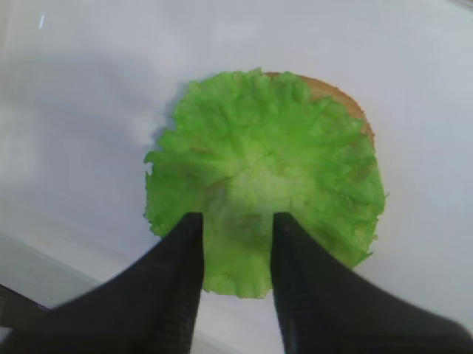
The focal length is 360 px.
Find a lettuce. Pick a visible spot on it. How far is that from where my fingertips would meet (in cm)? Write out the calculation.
Where the fingertips would meet: at (237, 239), depth: about 12.2 cm
Lettuce: at (253, 150), depth: about 17.8 cm
Forward = object depth - fingertip depth = 17.8 - 12.2 = 5.6 cm
Right of the fingertips: about 0.8 cm
Down from the fingertips: about -3.3 cm
Distance = sqrt(forward^2 + right^2 + down^2) = sqrt(5.6^2 + 0.8^2 + (-3.3)^2) = 6.5 cm
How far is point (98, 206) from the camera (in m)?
0.222
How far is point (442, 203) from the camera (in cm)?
18.7
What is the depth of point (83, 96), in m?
0.208
